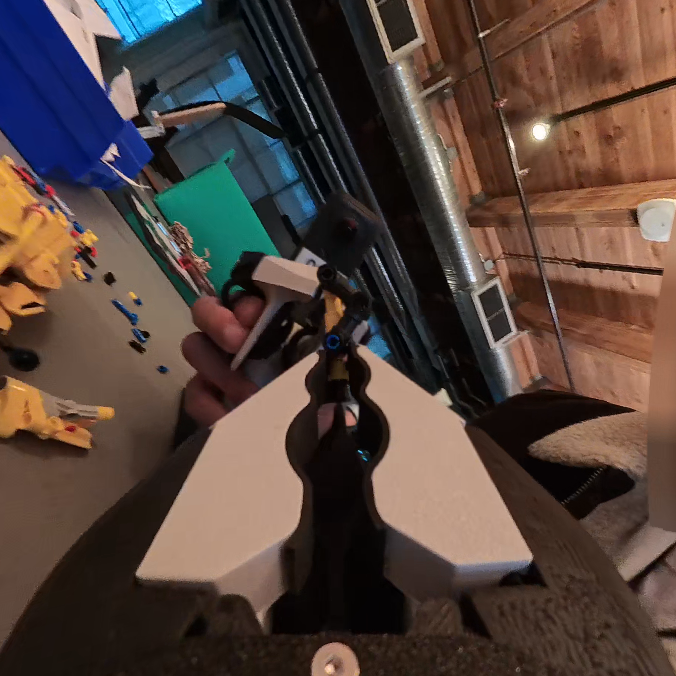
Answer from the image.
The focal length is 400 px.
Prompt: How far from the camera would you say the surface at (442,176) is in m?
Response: Approximately 3.776 metres.

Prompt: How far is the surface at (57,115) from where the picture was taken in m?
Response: Maybe 0.420 metres.

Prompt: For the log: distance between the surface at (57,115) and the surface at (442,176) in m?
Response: 3.752 metres

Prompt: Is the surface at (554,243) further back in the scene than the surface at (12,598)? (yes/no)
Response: yes

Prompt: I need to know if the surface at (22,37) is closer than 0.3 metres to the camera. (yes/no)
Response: no

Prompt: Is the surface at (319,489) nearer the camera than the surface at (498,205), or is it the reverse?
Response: The surface at (319,489) is nearer.

